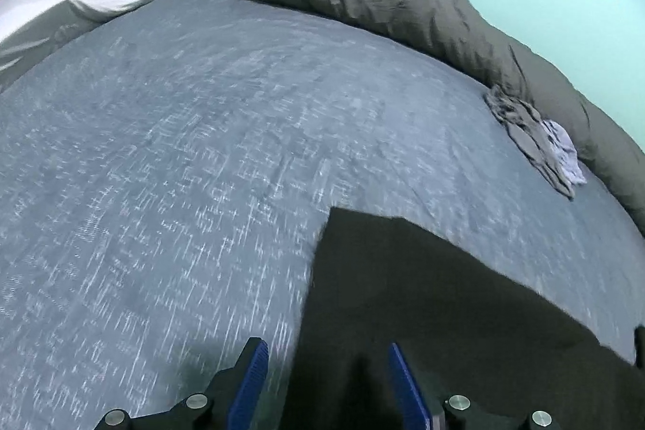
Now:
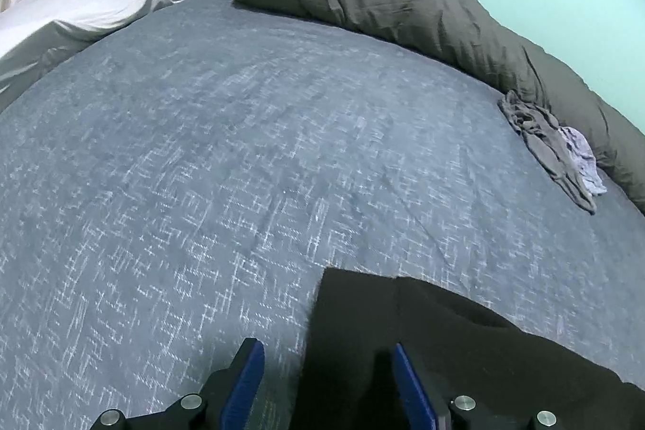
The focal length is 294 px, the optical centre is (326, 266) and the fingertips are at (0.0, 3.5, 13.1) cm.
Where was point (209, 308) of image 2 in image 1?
[227, 240]
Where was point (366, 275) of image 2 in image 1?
[365, 214]
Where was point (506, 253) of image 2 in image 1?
[486, 218]
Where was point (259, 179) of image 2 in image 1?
[270, 141]
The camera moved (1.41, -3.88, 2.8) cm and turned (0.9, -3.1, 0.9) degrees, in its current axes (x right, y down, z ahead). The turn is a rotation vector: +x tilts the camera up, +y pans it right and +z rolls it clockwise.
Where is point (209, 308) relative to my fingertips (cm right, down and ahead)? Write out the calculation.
Same point in image 1: (227, 240)
Lens distortion: small
Corrected for the turn = (227, 240) rotated by (-0.9, 3.1, -0.9) degrees = (244, 246)
Disparity in y = 246 - 308 = -62 px
Pixels from centre = 246 - 266 = -20 px
Depth = (focal length × move down - pixels from centre × move ahead) / disparity = (294 × (-3.88) - (-20) × 2.8) / (-62) = (-1140.72 - (-56)) / (-62) = -1084.72 / (-62) = 17.5 cm
Right of the camera ≈ -7.4 cm
Down from the camera ≈ 2.7 cm
From the fingertips = (right, down, depth) - fingertips = (-7.4, 2.7, 17.5) - (0.0, 3.5, 13.1) = (-7.4, -0.8, 4.4) cm
Between the fingers? no
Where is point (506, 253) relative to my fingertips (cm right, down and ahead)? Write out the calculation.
Same point in image 1: (486, 218)
Lens distortion: too large to triangulate
Estimated depth ≈ 25.1 cm
Right of the camera ≈ 17.8 cm
Down from the camera ≈ -1.3 cm
From the fingertips = (right, down, depth) - fingertips = (17.8, -1.3, 25.1) - (0.0, 3.5, 13.1) = (17.8, -4.8, 12.0) cm
Between the fingers? no
